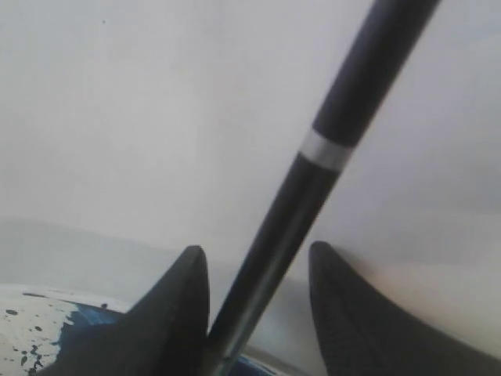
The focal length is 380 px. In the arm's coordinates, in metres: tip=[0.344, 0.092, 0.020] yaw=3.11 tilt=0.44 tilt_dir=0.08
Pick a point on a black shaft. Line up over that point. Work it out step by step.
Black shaft: at (394, 23)
Going straight down, the gripper lands at: (273, 253)
Offset right in the picture: about 0.027 m
Offset up in the picture: about 0.075 m
Picture right, in the arm's axes = (cos(yaw), sin(yaw)) = (cos(3.11), sin(3.11)) = (-1.000, 0.032)
Picture up, in the arm's axes = (-sin(yaw), cos(yaw)) = (-0.032, -1.000)
Move = offset right * picture right + offset up * picture up = 0.027 * (-1.000, 0.032) + 0.075 * (-0.032, -1.000) = (-0.029, -0.074) m
Target = tip + move = (0.344, 0.092) + (-0.029, -0.074) = (0.315, 0.018) m
Distance to move = sqrt((-0.029)^2 + (-0.074)^2) = 0.079 m
Lined up already (within 0.02 m)? 0.079 >= 0.02, so no
